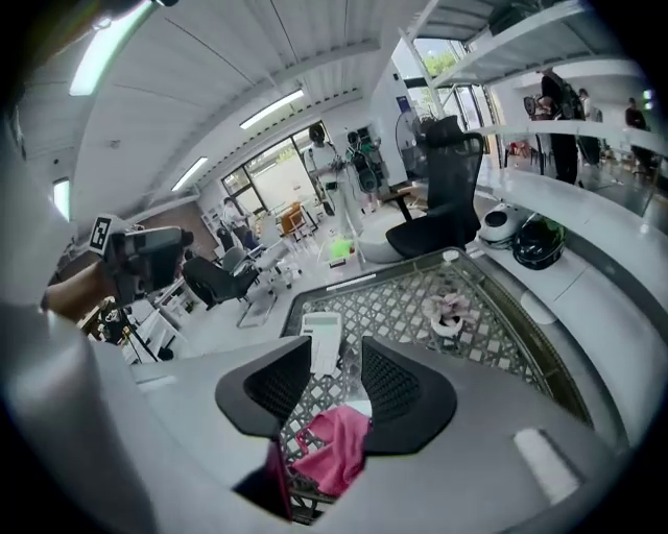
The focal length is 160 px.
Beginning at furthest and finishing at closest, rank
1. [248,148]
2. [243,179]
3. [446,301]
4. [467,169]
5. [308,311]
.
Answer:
[243,179]
[248,148]
[467,169]
[308,311]
[446,301]

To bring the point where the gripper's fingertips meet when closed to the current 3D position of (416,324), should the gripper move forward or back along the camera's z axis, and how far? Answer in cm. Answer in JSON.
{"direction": "forward", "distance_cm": 21.8}

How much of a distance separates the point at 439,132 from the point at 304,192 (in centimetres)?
383.9

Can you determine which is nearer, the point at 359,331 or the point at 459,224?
the point at 359,331

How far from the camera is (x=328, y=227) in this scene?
3507mm

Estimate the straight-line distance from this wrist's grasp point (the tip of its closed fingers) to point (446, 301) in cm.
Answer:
26.6

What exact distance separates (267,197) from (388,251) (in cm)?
405.2

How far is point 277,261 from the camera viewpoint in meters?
1.861

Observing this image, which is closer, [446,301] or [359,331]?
[446,301]

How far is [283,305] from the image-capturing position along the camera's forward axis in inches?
68.13

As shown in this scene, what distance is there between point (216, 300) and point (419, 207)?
9.698 feet

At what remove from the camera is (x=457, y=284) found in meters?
0.356

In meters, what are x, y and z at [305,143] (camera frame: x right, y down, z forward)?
(-0.791, -3.053, 3.457)

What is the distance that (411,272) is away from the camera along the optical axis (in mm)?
461

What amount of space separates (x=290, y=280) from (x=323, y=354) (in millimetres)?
1926

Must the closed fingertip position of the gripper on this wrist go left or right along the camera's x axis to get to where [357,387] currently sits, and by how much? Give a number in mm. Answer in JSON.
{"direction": "right", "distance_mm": 51}

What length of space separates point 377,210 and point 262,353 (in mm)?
3450

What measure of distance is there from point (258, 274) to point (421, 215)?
208.3 cm

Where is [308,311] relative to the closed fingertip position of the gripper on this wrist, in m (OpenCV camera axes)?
(-0.085, 0.118, 0.402)

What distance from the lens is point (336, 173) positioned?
168.1cm

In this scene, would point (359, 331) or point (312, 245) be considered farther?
point (312, 245)

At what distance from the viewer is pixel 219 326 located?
1.809 meters

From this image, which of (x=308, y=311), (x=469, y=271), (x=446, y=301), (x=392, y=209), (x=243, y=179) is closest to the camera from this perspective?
(x=446, y=301)

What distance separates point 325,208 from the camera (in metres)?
2.195

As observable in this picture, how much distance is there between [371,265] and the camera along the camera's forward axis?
5.536 ft

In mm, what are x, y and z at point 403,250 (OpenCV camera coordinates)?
(438, -64, 961)

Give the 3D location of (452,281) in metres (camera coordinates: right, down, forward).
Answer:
(0.322, 0.056, 0.371)
